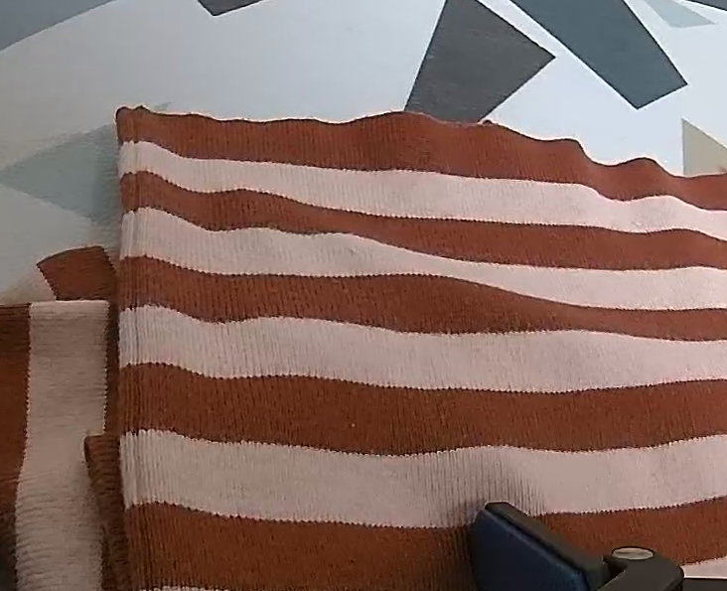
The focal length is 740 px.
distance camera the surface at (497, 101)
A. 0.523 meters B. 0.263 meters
B
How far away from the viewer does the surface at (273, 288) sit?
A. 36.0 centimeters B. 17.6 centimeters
B
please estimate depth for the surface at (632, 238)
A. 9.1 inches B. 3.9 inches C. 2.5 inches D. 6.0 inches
A
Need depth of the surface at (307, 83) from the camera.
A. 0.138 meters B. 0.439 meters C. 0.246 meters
C
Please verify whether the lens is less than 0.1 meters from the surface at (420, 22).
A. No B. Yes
A
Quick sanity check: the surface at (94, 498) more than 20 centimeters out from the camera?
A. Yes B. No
B
